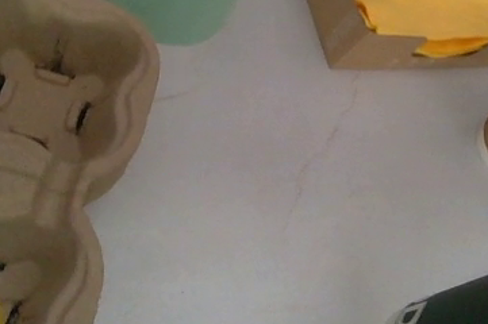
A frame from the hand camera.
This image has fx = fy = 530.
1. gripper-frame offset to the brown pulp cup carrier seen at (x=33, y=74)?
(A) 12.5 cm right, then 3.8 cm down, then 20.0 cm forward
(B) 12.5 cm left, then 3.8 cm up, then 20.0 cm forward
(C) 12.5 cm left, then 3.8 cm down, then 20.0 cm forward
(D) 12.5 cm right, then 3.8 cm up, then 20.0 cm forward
C
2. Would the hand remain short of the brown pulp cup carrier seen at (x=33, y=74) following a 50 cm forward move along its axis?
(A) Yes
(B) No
B
